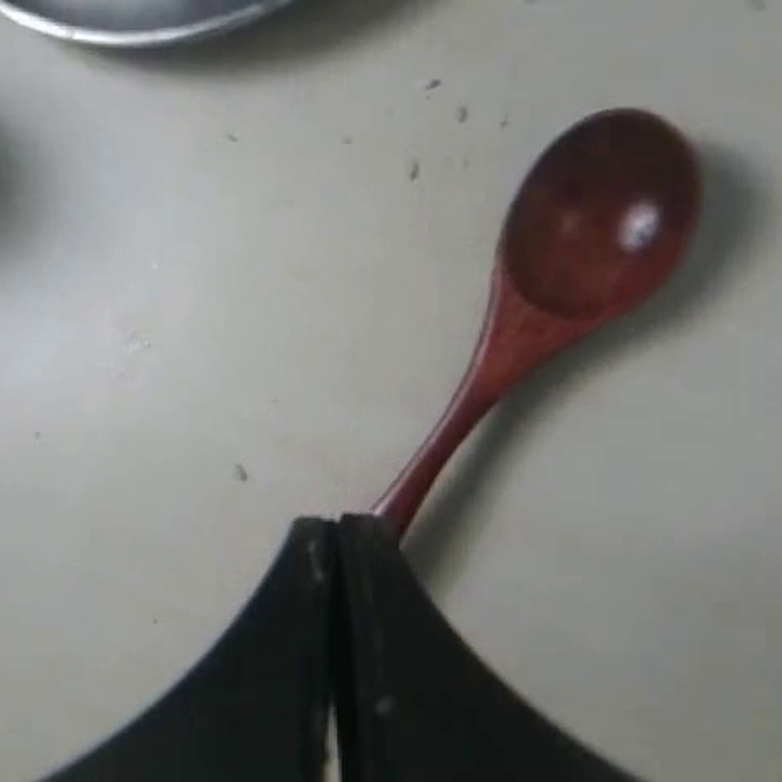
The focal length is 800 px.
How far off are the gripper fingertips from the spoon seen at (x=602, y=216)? 4.3 inches
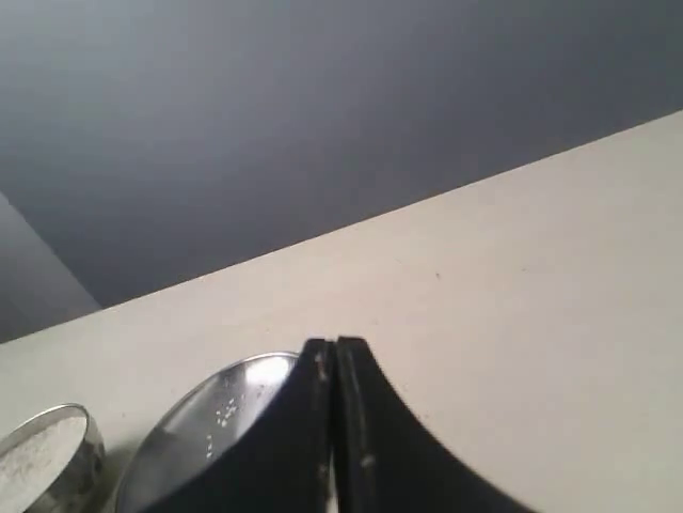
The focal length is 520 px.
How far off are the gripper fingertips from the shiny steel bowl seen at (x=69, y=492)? 16.2 inches
